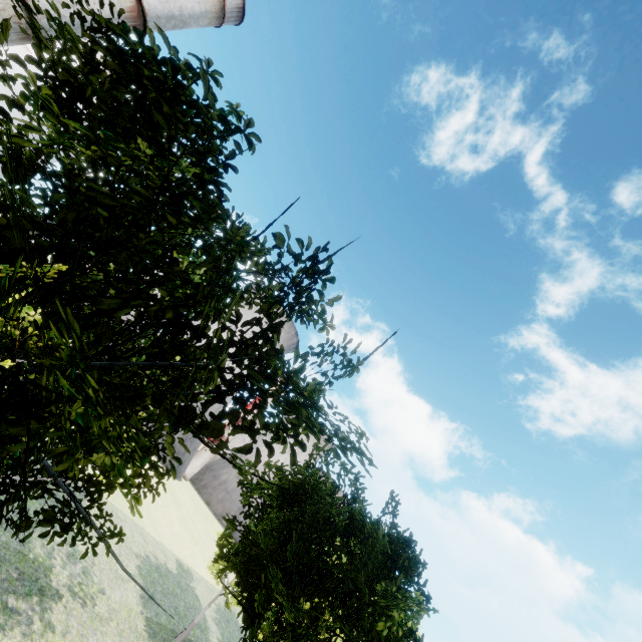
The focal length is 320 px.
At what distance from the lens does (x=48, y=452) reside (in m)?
3.41

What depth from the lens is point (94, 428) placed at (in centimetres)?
248

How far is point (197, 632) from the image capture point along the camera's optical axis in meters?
19.2

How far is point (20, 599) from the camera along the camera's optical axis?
29.8ft

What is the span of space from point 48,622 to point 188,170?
45.0ft

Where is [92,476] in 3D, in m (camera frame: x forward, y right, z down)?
(4.60, -3.27, 2.24)

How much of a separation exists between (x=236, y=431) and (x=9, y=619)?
36.4ft

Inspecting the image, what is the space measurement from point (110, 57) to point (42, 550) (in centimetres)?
1571

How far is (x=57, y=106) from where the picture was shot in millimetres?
3684

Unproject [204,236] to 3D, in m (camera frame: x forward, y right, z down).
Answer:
(7.67, -2.79, -2.03)

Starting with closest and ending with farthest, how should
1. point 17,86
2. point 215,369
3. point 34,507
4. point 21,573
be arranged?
1. point 215,369
2. point 21,573
3. point 34,507
4. point 17,86

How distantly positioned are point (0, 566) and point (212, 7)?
183ft

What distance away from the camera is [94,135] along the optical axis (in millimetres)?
3074

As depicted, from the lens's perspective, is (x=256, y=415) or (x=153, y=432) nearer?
(x=153, y=432)

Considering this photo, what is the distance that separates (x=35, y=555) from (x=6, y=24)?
14943mm

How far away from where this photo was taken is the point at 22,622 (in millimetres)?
8609

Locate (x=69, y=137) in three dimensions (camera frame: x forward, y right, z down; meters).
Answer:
(4.09, -3.20, -2.33)

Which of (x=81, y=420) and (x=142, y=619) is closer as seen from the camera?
(x=81, y=420)

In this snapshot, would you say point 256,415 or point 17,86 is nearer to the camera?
point 256,415

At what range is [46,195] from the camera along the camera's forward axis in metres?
4.84

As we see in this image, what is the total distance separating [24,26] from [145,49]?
152 feet

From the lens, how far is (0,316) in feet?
11.1

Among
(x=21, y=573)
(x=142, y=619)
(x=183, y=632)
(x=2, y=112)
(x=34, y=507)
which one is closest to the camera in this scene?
(x=2, y=112)
